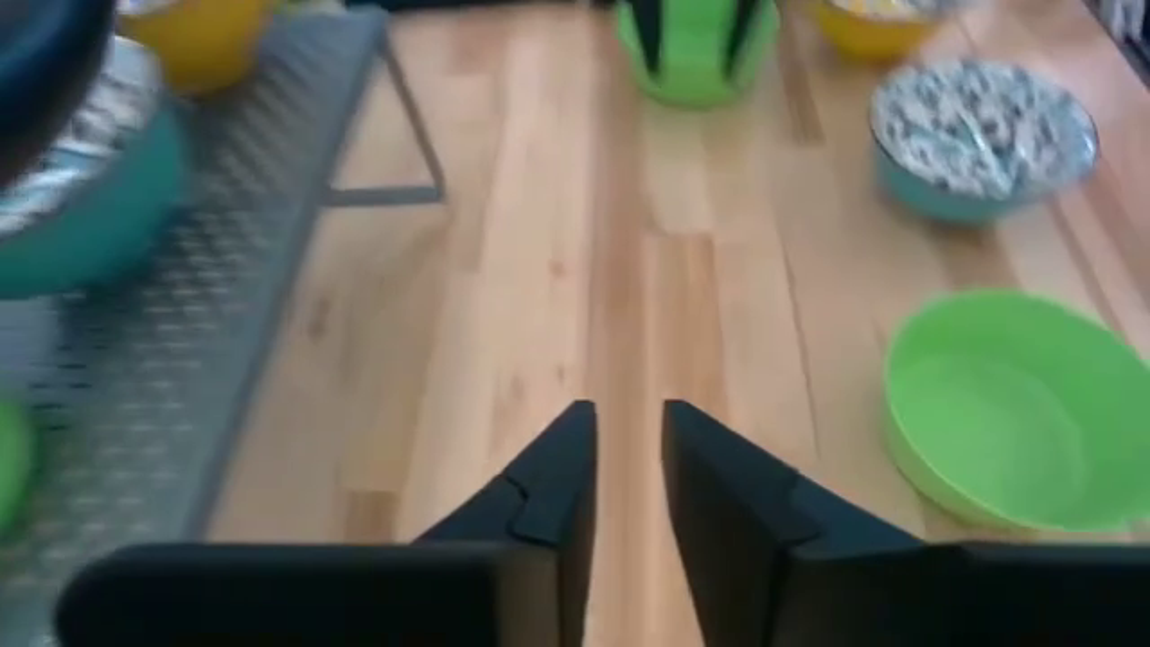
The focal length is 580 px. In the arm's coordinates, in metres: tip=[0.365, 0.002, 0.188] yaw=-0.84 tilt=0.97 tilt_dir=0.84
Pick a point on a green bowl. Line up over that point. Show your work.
Green bowl: pixel (1016, 383)
Spot straight below the gripper: (668, 612)
Gap right in the picture ≈ 0.193 m
Gap up in the picture ≈ 0.106 m
Picture right, in the arm's axes = (cos(yaw), sin(yaw)) = (cos(-0.84), sin(-0.84)) = (0.667, -0.745)
Picture up, in the arm's axes = (-sin(yaw), cos(yaw)) = (0.745, 0.667)
Move = gap right · picture right + gap up · picture up = 0.193 · (0.667, -0.745) + 0.106 · (0.745, 0.667) = (0.208, -0.073) m
New position = tip + move = (0.365, 0.002) + (0.208, -0.073) = (0.573, -0.071) m
Distance to move = √(0.208² + (-0.073)²) = 0.220 m
Lined up to begin with (within 0.02 m)? 0.220 ≥ 0.02, so no
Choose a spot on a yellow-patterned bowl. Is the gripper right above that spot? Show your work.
Yellow-patterned bowl: pixel (872, 36)
Spot straight below the gripper: (668, 612)
Gap right in the picture ≈ 0.183 m
Gap up in the picture ≈ 0.372 m
Picture right, in the arm's axes = (cos(yaw), sin(yaw)) = (cos(-0.84), sin(-0.84)) = (0.667, -0.745)
Picture up, in the arm's axes = (-sin(yaw), cos(yaw)) = (0.745, 0.667)
Move = gap right · picture right + gap up · picture up = 0.183 · (0.667, -0.745) + 0.372 · (0.745, 0.667) = (0.399, 0.112) m
New position = tip + move = (0.365, 0.002) + (0.399, 0.112) = (0.764, 0.114) m
Distance to move = √(0.399² + 0.112²) = 0.414 m
Lined up (within 0.02 m)? 0.414 ≥ 0.02, so no
